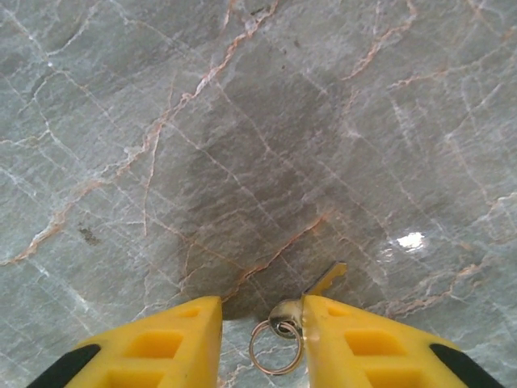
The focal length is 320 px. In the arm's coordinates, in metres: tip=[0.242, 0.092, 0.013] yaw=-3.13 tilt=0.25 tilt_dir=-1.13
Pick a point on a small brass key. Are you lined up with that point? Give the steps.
Small brass key: at (325, 280)
Where the gripper would land: (263, 306)
Offset right in the image: about 0.017 m
Offset up in the image: about 0.010 m
Image right, in the arm's axes = (cos(yaw), sin(yaw)) = (cos(-3.13), sin(-3.13)) = (-1.000, -0.012)
Image up, in the arm's axes = (-sin(yaw), cos(yaw)) = (0.012, -1.000)
Move = offset right * image right + offset up * image up = 0.017 * (-1.000, -0.012) + 0.010 * (0.012, -1.000) = (-0.017, -0.010) m
New position = tip + move = (0.242, 0.092) + (-0.017, -0.010) = (0.225, 0.082) m
Length of the move = sqrt((-0.017)^2 + (-0.010)^2) = 0.01972 m
Lined up (within 0.02 m)? 0.01972 < 0.02, so yes
